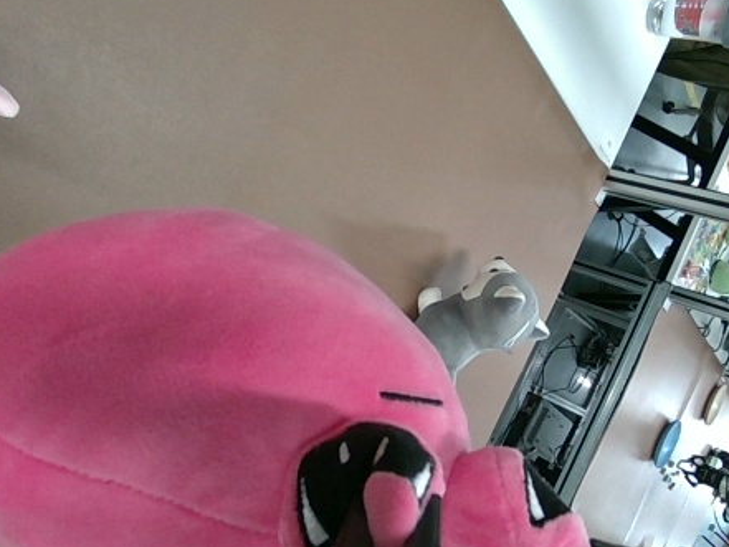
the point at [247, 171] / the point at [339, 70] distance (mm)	154
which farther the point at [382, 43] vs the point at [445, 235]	point at [445, 235]
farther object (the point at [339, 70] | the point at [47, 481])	point at [339, 70]
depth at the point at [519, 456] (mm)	192
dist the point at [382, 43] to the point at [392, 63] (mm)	27
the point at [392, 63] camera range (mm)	756
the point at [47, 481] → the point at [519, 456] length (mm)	130
